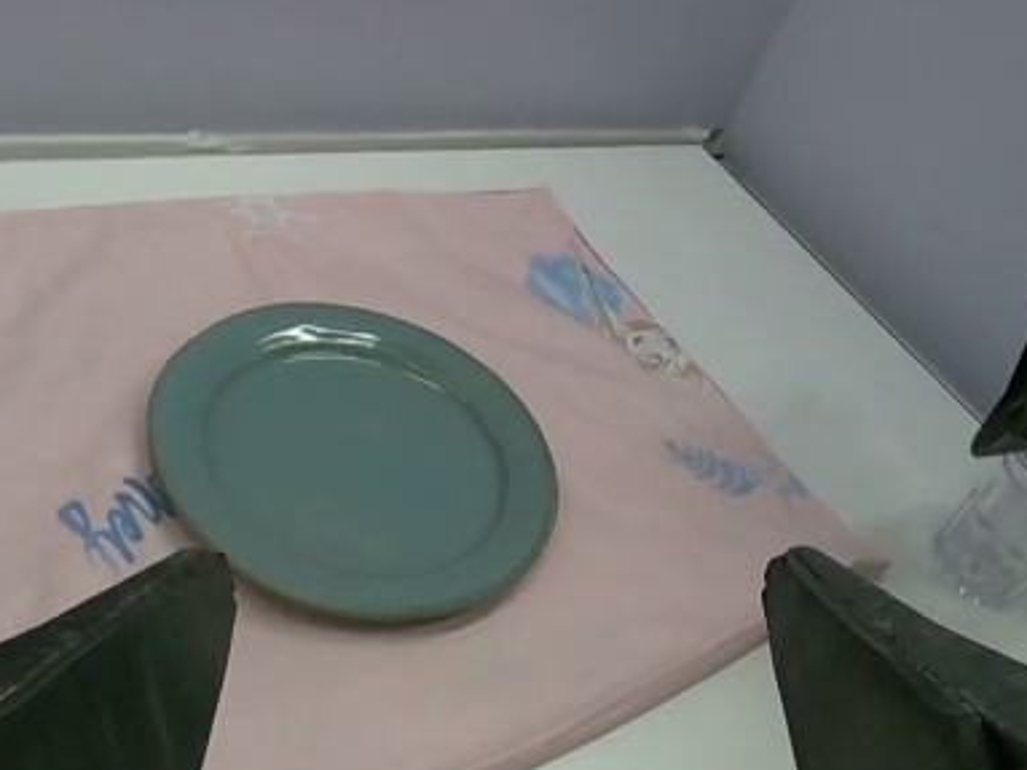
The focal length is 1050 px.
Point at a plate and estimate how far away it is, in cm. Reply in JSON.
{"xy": [336, 449], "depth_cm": 56.0}
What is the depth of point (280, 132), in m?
0.782
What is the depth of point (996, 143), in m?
0.865
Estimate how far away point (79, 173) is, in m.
0.655
